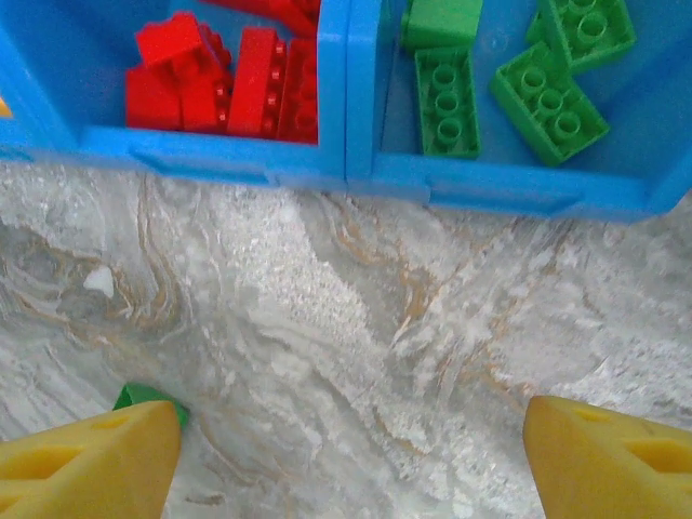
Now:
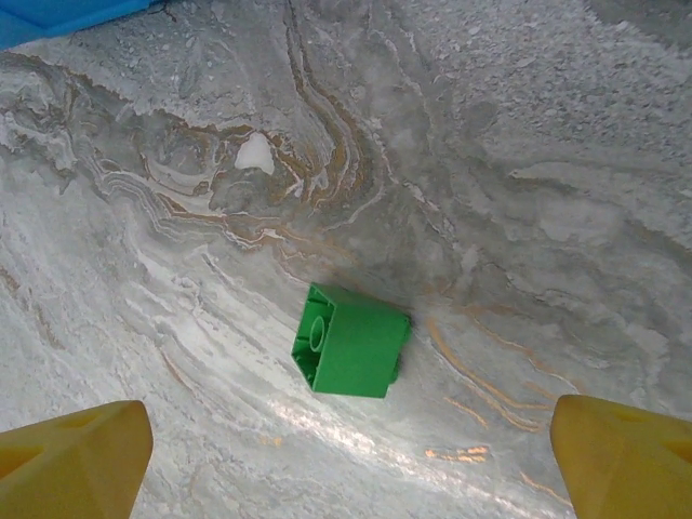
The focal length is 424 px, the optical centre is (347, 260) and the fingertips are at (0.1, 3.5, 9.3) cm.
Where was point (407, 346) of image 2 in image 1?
[184, 429]
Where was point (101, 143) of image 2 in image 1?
out of view
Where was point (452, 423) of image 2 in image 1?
[204, 480]
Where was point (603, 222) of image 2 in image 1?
[302, 368]
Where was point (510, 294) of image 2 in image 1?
[249, 403]
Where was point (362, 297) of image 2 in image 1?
[161, 394]
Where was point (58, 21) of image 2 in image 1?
out of view
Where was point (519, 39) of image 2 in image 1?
[277, 254]
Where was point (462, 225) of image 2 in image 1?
[228, 357]
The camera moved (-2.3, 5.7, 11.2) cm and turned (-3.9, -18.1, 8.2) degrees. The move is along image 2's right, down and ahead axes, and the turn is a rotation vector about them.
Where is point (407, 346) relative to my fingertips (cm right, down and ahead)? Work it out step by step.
Same point in image 1: (184, 429)
Lens distortion: small
With the camera's turn undone = (184, 429) rotated by (3.9, 18.1, -8.2) degrees = (348, 398)
Shift in x = 348 - 407 = -59 px
Pixels from centre = 348 - 347 = 1 px
Depth = (focal length * move right - pixels from centre * move ahead) / shift = (424 * (-2.3) - 1 * 11.2) / (-59) = (-975.2 - 11.2) / (-59) = -986.4 / (-59) = 16.7 cm
Right of the camera = (x - centre x) * depth / focal length = (407 - 347) * 16.7 / 424 = 2.4 cm
Down from the camera = (y - centre y) * depth / focal length = (346 - 260) * 16.7 / 424 = 3.4 cm
From the fingertips = (right, down, depth) - fingertips = (2.4, 3.4, 16.7) - (0.1, 3.5, 9.3) = (2.3, -0.1, 7.4) cm
Between the fingers? no
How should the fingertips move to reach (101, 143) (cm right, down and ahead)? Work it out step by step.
Same point in image 1: out of view, so can't triangulate
Depth ~ 23.0 cm
Right of the camera ~ -13.5 cm
Down from the camera ~ -6.4 cm
From the fingertips = (right, down, depth) - fingertips = (-13.5, -6.4, 23.0) - (0.1, 3.5, 9.3) = (-13.6, -9.9, 13.7) cm
Between the fingers? no
